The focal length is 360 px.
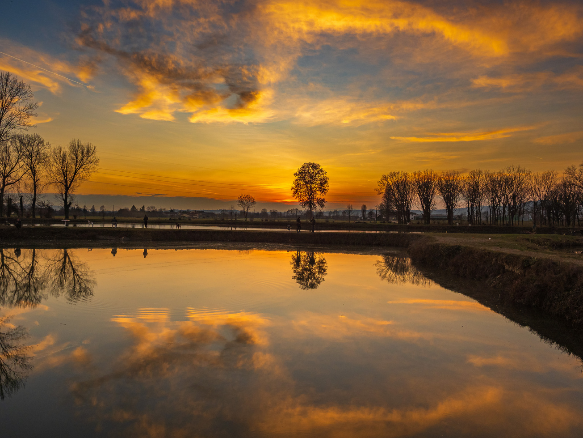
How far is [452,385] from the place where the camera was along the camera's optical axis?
7.19m

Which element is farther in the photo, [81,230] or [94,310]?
[81,230]

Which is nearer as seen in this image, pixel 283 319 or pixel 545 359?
pixel 545 359

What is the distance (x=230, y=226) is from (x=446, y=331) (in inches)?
2039

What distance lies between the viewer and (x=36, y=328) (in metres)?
9.83

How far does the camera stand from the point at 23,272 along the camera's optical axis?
18.2 meters

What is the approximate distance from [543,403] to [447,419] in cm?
218

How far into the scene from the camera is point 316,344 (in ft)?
30.1

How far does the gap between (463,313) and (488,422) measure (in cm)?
733

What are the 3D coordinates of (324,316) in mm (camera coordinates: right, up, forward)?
(1039, -3154, 11578)

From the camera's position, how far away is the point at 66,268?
63.6 feet

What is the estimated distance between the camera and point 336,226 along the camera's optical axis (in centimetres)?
6087

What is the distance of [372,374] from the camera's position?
7561 millimetres

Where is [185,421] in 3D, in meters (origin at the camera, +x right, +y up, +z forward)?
(-1.67, -3.18, 5.60)

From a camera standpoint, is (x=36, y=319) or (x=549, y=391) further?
(x=36, y=319)

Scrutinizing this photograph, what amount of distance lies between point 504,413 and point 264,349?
16.3 feet

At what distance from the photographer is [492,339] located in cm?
1021

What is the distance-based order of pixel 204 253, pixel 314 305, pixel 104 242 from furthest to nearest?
pixel 104 242
pixel 204 253
pixel 314 305

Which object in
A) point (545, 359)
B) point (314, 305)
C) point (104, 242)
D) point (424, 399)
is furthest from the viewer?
point (104, 242)

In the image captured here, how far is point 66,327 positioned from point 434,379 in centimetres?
960

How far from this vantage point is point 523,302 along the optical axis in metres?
14.2

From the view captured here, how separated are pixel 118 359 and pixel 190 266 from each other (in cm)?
1307

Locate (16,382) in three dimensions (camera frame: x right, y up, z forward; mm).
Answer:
(-5274, -3132, 6738)
